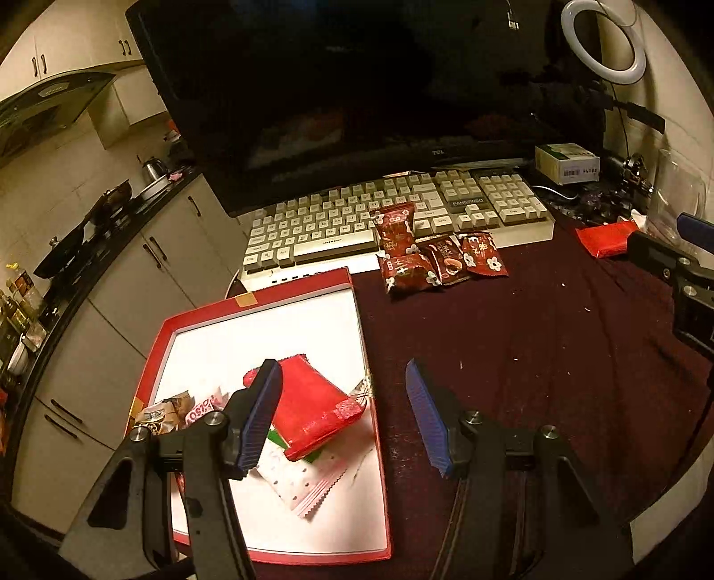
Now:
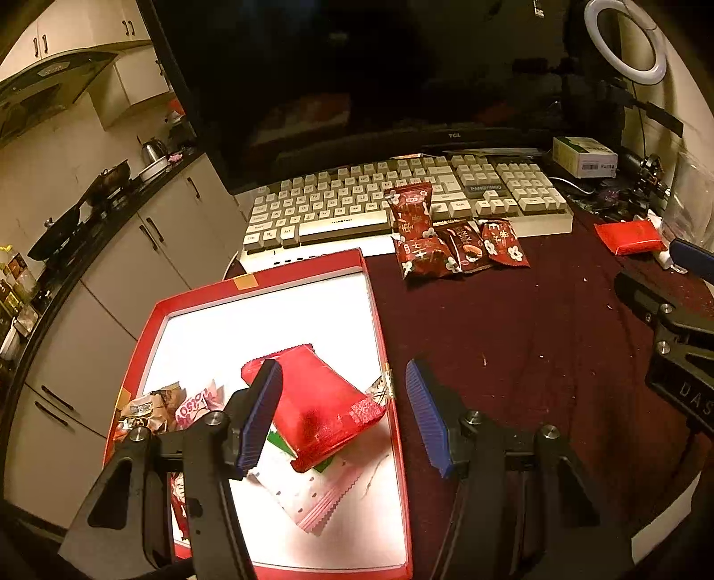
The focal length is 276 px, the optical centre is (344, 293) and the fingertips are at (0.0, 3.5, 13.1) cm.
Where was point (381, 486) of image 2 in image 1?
[366, 477]
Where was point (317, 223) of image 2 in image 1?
[310, 244]
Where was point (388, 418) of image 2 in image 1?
[371, 416]
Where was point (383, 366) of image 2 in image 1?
[365, 371]
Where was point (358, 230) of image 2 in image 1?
[347, 249]
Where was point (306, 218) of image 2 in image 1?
[300, 239]
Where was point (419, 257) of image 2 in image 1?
[401, 273]
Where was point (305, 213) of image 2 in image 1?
[298, 235]
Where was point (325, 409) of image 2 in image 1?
[314, 407]
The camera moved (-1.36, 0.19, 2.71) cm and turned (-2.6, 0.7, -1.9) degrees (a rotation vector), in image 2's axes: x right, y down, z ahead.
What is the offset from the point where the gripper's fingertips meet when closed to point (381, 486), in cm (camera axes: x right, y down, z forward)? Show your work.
Same point in image 1: (366, 477)
Lens distortion: too large to triangulate
Depth by eye ≈ 13.9 cm
Right of the camera ≈ 2.3 cm
Down from the camera ≈ 11.9 cm
From the fingertips = (right, down, depth) − fingertips = (2.3, 11.9, 13.9) − (0.0, 3.5, 13.1) = (2.3, 8.4, 0.8) cm
If I closed now, would that point be between the fingertips? no
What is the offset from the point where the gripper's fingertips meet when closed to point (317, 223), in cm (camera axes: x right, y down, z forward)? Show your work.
Same point in image 1: (310, 244)
Lens distortion: small
Corrected for the turn = (310, 244) rotated by (2.6, -0.7, 1.9) degrees = (308, 230)
Shift in x = 308 − 317 = -9 px, too small to triangulate
Depth by eye ≈ 31.2 cm
Right of the camera ≈ -3.1 cm
Down from the camera ≈ -8.1 cm
From the fingertips = (right, down, depth) − fingertips = (-3.1, -8.1, 31.2) − (0.0, 3.5, 13.1) = (-3.1, -11.6, 18.1) cm
If I closed now, would that point be between the fingertips? no
